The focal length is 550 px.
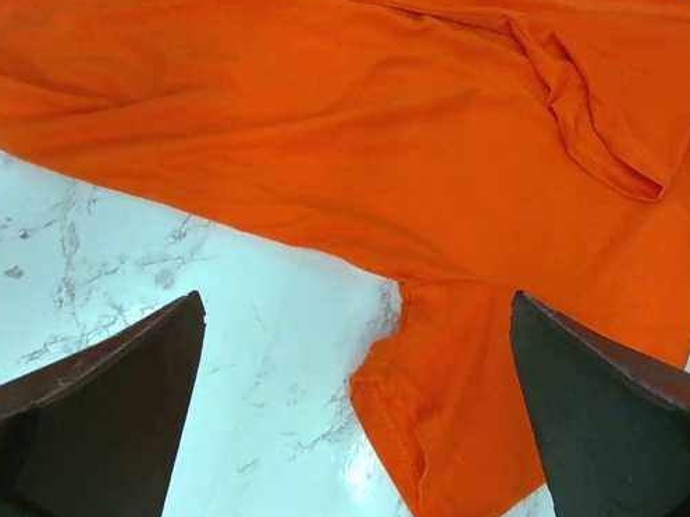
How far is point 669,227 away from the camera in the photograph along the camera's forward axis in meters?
0.38

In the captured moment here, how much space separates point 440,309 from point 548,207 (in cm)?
11.6

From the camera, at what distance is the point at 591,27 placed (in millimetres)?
414

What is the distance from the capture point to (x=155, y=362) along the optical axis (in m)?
0.12

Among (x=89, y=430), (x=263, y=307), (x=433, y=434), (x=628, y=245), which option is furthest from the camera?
(x=628, y=245)

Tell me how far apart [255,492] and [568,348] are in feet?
0.91

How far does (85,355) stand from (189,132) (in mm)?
293

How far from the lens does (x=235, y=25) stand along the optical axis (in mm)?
395

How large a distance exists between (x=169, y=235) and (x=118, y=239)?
32mm

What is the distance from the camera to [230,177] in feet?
1.21

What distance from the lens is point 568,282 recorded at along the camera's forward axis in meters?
0.38

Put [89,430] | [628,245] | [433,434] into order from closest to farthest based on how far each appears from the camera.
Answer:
[89,430] < [433,434] < [628,245]

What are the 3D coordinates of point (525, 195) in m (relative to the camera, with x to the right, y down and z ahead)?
(0.132, -0.046, 0.391)

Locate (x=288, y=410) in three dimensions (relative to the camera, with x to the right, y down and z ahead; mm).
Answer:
(-35, 96, 349)

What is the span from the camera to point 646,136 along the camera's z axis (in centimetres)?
39.4

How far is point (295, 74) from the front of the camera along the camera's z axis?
0.39 metres

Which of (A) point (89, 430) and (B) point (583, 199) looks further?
(B) point (583, 199)

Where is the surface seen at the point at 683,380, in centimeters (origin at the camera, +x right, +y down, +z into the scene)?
(5.5, 2.0, 8.7)

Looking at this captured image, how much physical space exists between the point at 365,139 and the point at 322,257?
0.297ft

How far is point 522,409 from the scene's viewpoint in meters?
0.35

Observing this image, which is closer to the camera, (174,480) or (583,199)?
(174,480)

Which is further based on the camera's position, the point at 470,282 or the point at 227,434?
the point at 470,282

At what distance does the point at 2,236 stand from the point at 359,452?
0.27 meters
